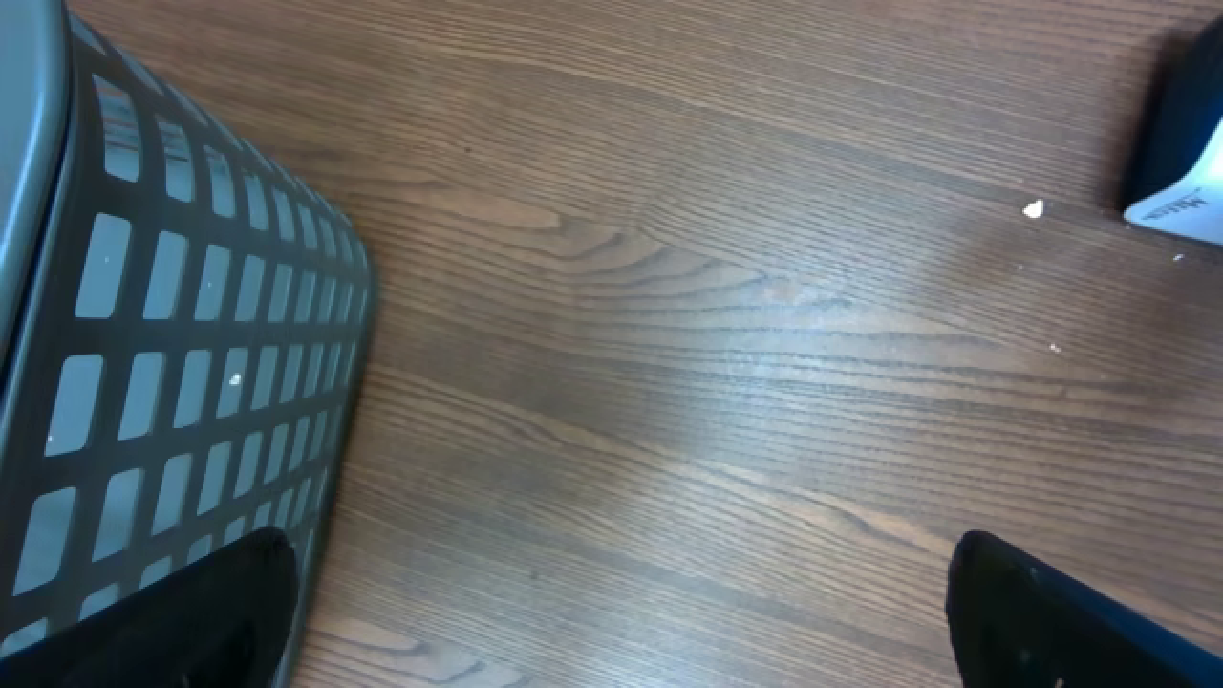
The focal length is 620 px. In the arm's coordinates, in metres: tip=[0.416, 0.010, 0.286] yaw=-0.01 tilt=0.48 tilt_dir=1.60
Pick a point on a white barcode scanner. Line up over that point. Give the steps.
White barcode scanner: pixel (1174, 184)
Where the gripper would land: (622, 410)
Gap right in the picture: about 0.291 m
Gap up in the picture: about 0.128 m
Picture right, in the arm's axes = (cos(yaw), sin(yaw)) = (cos(-0.01), sin(-0.01)) = (1.000, -0.010)
Picture up, in the arm's axes = (-sin(yaw), cos(yaw)) = (0.010, 1.000)
Move = gap right * picture right + gap up * picture up = 0.291 * (1.000, -0.010) + 0.128 * (0.010, 1.000) = (0.292, 0.125) m
Goal = tip + move = (0.416, 0.010) + (0.292, 0.125) = (0.708, 0.135) m
Length of the move = sqrt(0.292^2 + 0.125^2) = 0.318 m
Lined up already (within 0.02 m)? 0.318 >= 0.02, so no
